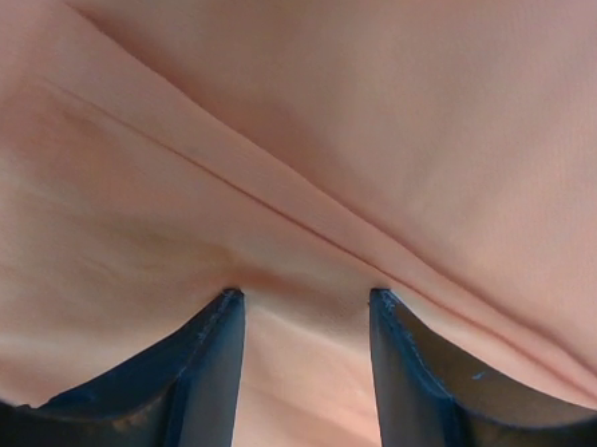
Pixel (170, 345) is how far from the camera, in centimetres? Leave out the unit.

10.0

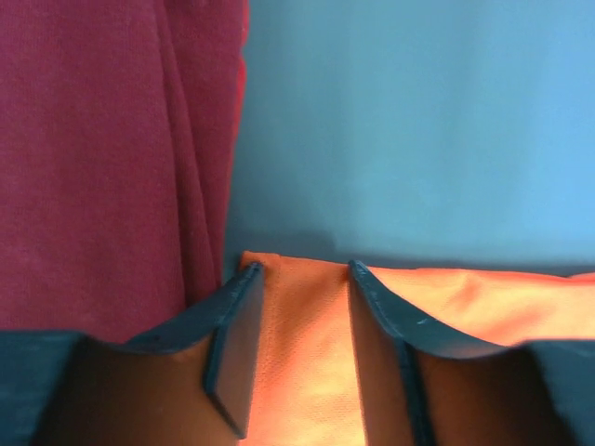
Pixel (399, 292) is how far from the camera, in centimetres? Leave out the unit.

16.1

